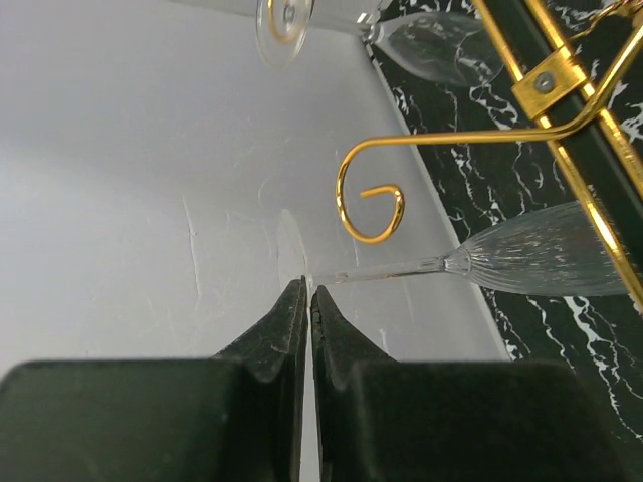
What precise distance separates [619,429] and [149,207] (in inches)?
19.91

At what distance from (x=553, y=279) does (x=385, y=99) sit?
0.493 metres

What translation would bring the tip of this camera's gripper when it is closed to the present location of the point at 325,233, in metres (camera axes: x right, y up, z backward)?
(0.014, 0.031, -0.310)

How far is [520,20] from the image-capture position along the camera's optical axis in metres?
0.143

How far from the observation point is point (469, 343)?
0.495 m

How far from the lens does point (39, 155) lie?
34.4cm

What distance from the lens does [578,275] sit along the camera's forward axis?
0.472 feet

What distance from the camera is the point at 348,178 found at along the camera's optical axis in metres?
0.507

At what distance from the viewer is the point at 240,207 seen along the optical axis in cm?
41.9

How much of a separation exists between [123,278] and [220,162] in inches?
6.32

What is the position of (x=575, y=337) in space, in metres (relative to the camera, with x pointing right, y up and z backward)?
(0.271, -0.098, -0.404)

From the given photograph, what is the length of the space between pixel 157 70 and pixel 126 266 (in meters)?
0.228

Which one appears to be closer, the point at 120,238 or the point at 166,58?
the point at 120,238

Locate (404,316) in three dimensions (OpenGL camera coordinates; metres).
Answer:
(0.107, -0.087, -0.469)

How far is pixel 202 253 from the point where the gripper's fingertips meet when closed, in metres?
0.256

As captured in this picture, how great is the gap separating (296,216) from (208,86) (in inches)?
7.22

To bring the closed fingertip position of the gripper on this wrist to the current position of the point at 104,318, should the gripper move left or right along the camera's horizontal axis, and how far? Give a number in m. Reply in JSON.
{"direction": "left", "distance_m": 0.171}

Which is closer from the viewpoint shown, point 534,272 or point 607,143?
point 607,143

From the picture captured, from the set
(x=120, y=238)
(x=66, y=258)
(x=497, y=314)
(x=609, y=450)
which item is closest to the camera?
(x=609, y=450)

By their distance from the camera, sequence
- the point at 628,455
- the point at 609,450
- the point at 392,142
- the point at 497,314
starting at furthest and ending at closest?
the point at 497,314, the point at 628,455, the point at 392,142, the point at 609,450

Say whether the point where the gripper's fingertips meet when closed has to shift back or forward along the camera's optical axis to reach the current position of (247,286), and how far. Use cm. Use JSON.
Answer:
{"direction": "forward", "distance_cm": 24.3}

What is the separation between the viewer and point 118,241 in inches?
13.76

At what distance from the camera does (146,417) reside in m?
0.031

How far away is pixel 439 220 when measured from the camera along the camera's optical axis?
0.532 meters

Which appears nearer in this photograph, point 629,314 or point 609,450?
point 609,450

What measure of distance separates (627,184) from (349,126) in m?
0.448

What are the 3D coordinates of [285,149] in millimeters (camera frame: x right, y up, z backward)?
(-34, 114, -477)
